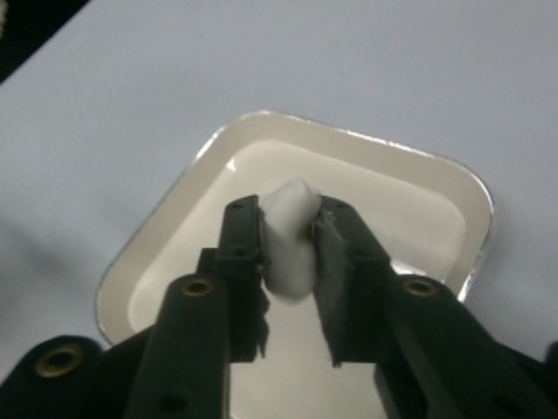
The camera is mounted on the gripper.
How much farther away does the surface at (126,187) sit than the surface at (469,157)?
Answer:
Approximately 2.1 inches
Could you check which is nearer to the camera, the surface at (381,224) or the surface at (330,215)?
Answer:
The surface at (330,215)
Please estimate how far the surface at (20,320) lies from the surface at (239,281).
Answer:
Approximately 8.1 inches
Please tell me whether the surface at (522,135) or the surface at (239,281) is farther from the camera.
Answer:
The surface at (522,135)
i need the depth for the surface at (20,320)
Answer:
Approximately 8.4 inches
How far is it from the surface at (381,224) over to the surface at (330,215)?
Answer:
Approximately 3.7 inches
